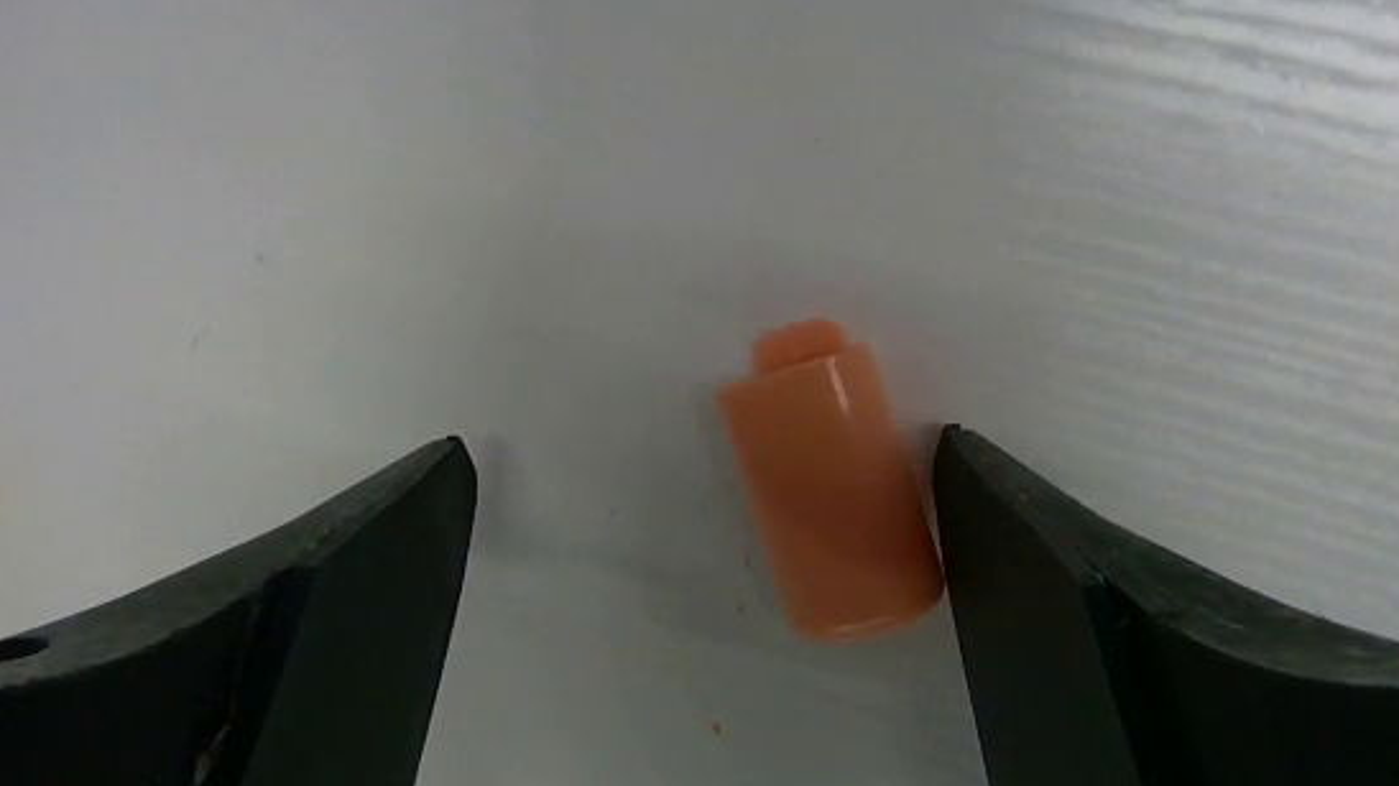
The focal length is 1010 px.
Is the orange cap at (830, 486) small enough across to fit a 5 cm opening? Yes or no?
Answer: yes
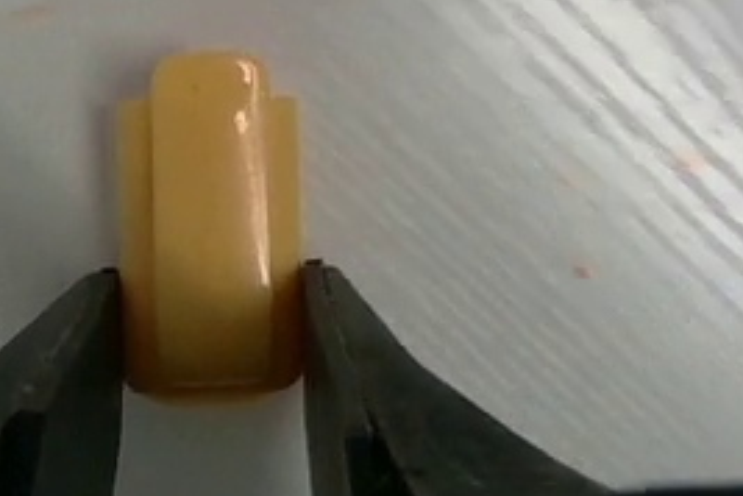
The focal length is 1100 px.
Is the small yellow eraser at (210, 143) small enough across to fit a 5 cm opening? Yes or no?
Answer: yes
